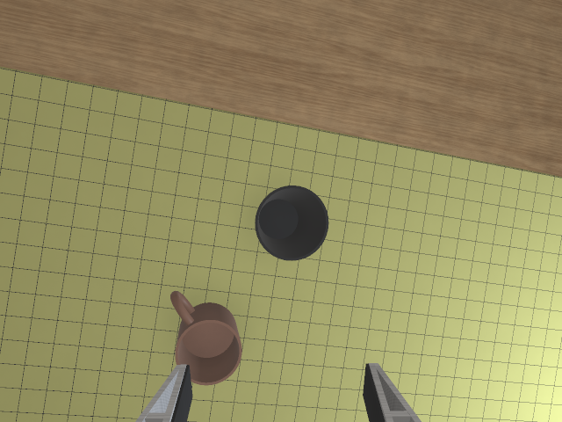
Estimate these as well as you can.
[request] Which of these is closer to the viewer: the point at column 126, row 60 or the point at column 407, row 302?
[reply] the point at column 407, row 302
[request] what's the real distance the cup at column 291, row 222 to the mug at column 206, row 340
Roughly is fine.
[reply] 18 cm
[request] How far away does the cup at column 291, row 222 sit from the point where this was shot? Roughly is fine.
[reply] 54 cm
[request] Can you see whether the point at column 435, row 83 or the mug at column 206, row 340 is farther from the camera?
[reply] the point at column 435, row 83
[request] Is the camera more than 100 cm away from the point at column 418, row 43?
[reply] yes
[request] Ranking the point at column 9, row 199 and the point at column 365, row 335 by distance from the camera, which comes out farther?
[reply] the point at column 365, row 335
